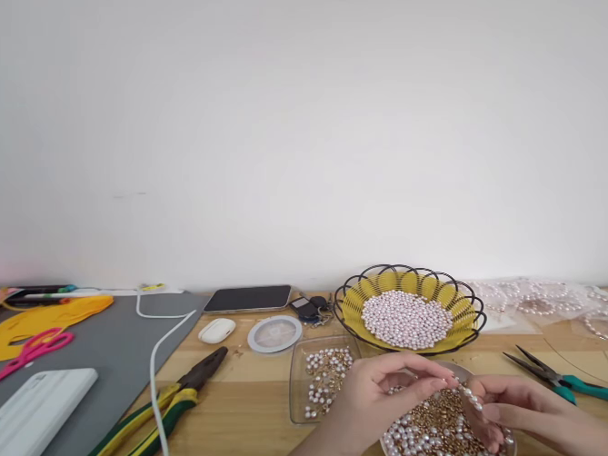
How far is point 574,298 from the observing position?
0.399m

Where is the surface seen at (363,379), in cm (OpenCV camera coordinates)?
(5.4, 17.9, 25.4)

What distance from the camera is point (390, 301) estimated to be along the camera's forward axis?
1.546ft

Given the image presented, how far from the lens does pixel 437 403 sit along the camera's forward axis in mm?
314

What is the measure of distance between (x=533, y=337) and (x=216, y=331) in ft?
1.560

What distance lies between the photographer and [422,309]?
439 millimetres

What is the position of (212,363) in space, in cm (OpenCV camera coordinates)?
(-11.9, 24.6, 42.3)

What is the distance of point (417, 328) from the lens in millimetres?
404

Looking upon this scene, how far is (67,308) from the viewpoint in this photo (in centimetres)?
59.4

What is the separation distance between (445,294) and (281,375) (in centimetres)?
29.0

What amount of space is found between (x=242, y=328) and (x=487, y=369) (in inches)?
14.35

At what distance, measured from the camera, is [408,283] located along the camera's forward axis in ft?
1.612

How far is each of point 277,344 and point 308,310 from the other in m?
0.082

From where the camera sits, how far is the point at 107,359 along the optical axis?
466 mm

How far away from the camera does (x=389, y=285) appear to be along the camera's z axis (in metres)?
0.498

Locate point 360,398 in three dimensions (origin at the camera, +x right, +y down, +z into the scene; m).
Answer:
(0.050, 0.194, 0.246)

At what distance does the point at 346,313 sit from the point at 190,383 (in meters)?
0.225

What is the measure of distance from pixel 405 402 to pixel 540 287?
1.236 feet
